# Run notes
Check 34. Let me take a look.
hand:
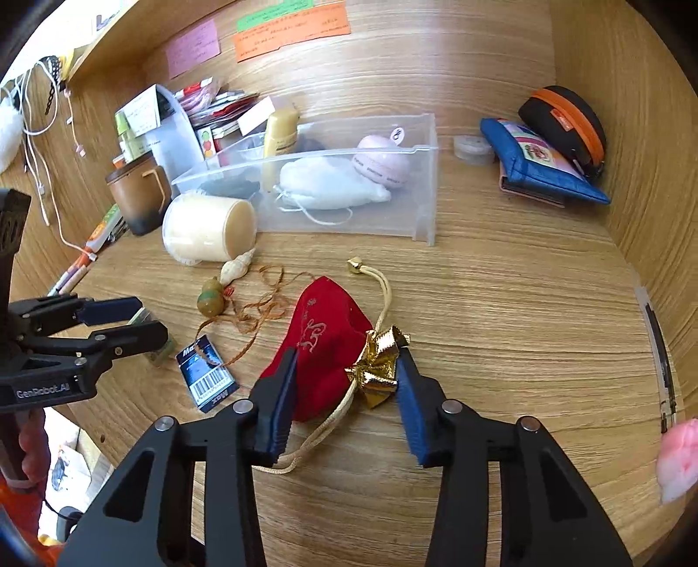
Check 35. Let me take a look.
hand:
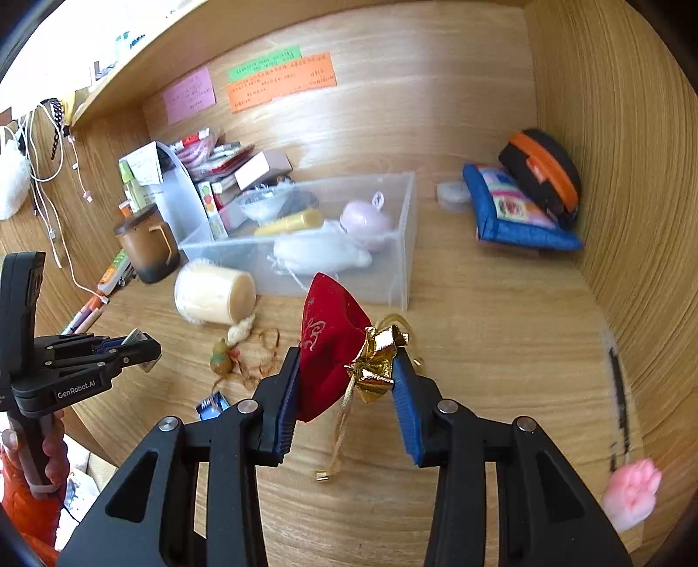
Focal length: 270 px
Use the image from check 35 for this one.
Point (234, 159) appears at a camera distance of 0.39 meters.
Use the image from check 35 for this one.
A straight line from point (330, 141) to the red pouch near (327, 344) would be 0.40 meters long.
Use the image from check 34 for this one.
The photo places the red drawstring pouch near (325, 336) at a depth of 0.11 meters.
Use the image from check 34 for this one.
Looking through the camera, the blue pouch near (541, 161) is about 0.19 meters away.
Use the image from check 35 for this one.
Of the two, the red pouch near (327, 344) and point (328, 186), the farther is point (328, 186).
